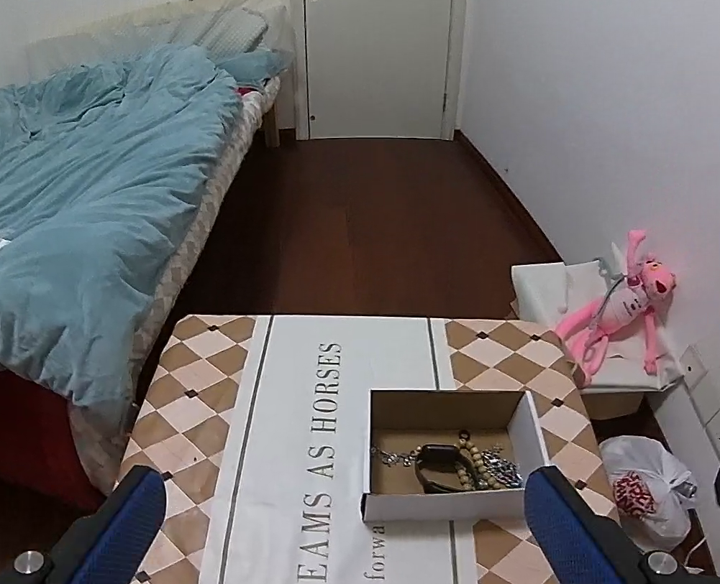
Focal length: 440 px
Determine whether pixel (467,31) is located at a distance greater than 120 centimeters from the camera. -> yes
